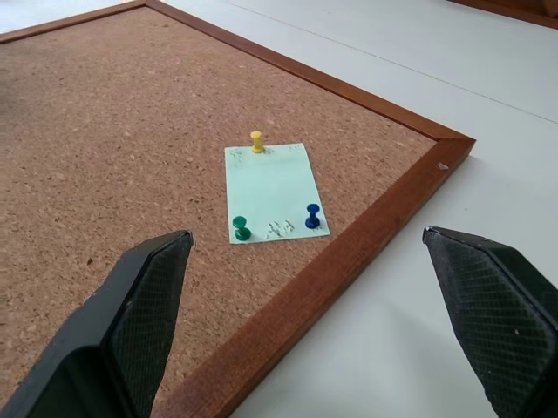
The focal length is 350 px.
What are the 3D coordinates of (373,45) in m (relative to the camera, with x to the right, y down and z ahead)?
(0.103, -0.169, 0.354)

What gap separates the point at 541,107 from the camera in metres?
0.278

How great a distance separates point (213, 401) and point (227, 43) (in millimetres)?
304

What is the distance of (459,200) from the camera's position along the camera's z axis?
0.204 meters

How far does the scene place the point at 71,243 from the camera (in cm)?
16.8

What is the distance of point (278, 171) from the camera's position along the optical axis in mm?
204

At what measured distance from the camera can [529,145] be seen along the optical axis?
0.242 metres

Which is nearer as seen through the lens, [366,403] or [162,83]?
[366,403]

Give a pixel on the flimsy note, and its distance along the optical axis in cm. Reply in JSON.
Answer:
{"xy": [269, 193], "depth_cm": 19.2}

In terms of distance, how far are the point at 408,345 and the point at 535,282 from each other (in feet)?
0.286

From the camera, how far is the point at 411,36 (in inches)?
14.67

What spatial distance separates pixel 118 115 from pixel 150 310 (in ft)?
0.683

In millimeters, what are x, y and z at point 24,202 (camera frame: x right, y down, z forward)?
(-135, -4, 186)

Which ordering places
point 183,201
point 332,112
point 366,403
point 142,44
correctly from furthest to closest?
point 142,44
point 332,112
point 183,201
point 366,403

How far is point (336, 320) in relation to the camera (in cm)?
15.1

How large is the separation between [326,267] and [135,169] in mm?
126

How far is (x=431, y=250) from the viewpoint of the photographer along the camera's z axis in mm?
102

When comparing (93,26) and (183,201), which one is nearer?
(183,201)
